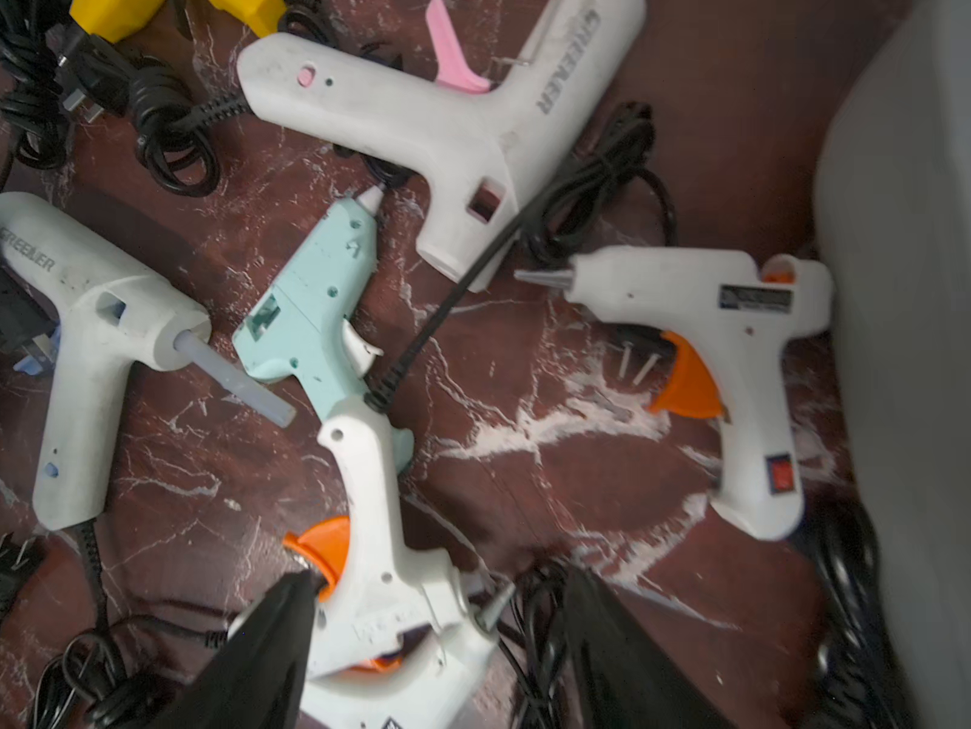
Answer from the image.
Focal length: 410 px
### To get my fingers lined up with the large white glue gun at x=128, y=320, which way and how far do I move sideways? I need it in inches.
left 6.2

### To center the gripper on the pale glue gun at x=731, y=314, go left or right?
right

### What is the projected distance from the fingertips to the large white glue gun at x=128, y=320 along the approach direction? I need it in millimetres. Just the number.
129

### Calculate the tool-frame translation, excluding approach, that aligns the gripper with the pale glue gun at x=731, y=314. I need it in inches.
right 4.7, then up 1.1

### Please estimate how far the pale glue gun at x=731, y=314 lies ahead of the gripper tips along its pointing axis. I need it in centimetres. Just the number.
9.4

